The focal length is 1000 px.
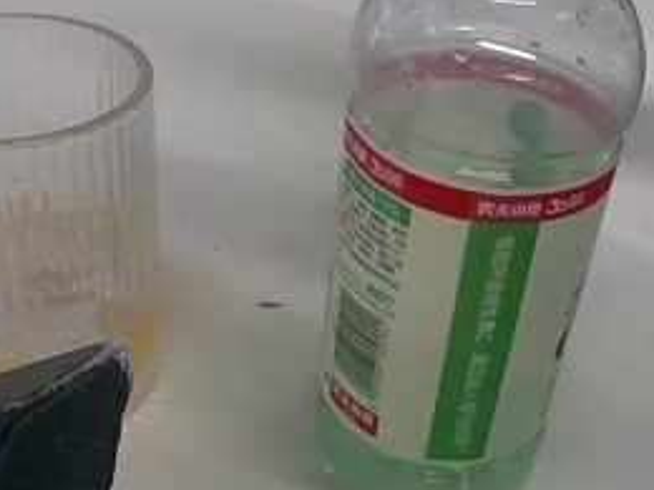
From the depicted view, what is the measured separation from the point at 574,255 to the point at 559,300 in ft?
0.038

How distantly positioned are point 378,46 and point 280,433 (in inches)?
4.65

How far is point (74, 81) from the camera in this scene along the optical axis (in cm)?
26.8

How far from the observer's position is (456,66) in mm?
198

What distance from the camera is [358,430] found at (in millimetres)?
248

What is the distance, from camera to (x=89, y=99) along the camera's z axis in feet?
0.882

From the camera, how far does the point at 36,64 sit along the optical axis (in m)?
0.266

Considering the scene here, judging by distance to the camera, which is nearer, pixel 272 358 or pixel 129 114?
pixel 129 114

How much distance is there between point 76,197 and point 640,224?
0.225m

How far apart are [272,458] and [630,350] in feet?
0.400

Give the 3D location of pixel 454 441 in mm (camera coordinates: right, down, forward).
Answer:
(30, 47, 237)

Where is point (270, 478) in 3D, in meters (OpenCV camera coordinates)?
(-0.015, 0.062, 0.261)

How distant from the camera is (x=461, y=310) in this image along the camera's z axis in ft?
0.710

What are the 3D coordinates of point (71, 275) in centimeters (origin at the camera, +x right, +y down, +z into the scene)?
(-6.1, 0.7, 23.9)

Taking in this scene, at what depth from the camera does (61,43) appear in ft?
0.870

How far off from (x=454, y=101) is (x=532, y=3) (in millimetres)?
24

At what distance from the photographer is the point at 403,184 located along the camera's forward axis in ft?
0.680

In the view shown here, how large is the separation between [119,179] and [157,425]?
7.7cm

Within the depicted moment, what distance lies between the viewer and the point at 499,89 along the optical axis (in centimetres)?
19.6

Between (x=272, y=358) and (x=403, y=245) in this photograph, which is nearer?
(x=403, y=245)
